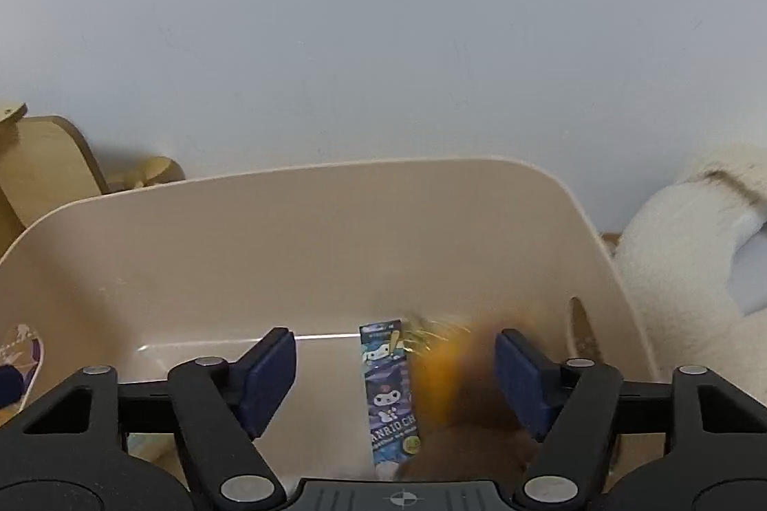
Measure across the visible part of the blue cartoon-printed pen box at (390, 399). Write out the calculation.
Real size: about 2.3 cm
Edges: (367, 403), (411, 397)
Size in pixels = sqrt((411 - 367)^2 + (403 - 397)^2) = 44 px
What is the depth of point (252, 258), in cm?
28.0
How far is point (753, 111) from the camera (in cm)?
29.3
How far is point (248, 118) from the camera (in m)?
0.351
